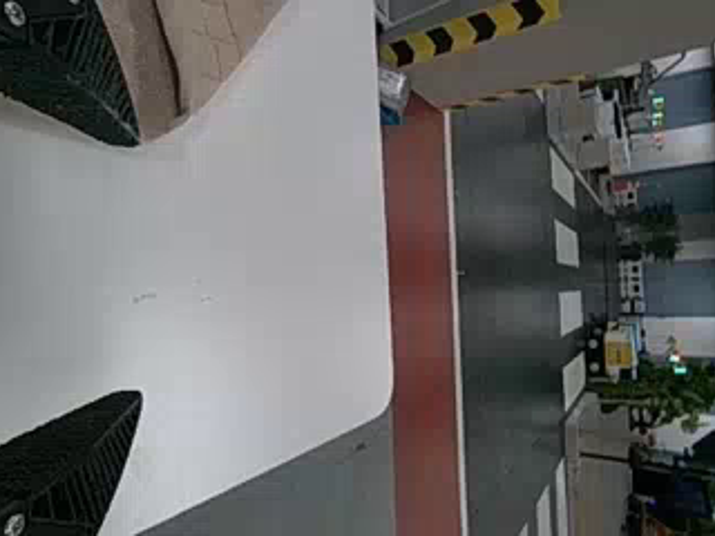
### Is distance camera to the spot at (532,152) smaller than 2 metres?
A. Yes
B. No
B

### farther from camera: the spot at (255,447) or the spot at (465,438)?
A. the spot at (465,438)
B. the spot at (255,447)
A

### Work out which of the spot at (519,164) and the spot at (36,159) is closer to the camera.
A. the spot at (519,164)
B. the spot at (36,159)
B

